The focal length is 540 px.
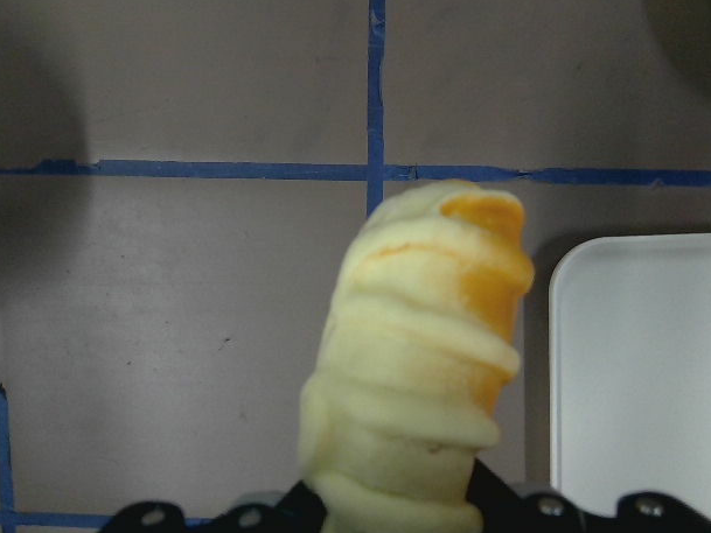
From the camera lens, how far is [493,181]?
1.114 ft

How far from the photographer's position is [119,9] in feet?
1.09

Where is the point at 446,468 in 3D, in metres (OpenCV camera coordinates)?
(0.019, 0.043, 0.115)

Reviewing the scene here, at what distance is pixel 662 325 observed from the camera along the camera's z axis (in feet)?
1.14

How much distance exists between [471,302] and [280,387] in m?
0.26

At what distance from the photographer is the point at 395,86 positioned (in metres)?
0.33

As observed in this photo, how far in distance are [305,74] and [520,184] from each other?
5.96 inches

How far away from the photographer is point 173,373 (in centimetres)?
35.7

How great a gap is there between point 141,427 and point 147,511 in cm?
28.0

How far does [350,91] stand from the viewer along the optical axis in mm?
335

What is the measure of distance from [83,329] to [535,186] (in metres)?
0.31

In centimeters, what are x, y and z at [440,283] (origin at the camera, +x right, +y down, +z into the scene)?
(1.9, 0.4, 12.2)

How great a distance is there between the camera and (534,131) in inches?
13.22

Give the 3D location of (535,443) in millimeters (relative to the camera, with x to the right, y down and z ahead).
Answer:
(119, 118, 359)

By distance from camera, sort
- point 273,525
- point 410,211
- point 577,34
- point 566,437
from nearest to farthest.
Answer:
point 273,525 → point 410,211 → point 577,34 → point 566,437

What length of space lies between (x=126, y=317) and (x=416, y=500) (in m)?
0.29

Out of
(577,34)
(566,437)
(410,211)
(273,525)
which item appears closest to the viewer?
(273,525)

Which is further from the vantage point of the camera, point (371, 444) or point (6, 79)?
point (6, 79)

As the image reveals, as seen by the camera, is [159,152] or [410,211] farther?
[159,152]

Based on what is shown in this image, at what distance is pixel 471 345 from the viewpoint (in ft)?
0.39

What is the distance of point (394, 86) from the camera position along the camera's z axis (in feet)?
1.10

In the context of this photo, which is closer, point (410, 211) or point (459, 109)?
point (410, 211)

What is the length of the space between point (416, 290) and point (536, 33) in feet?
0.89
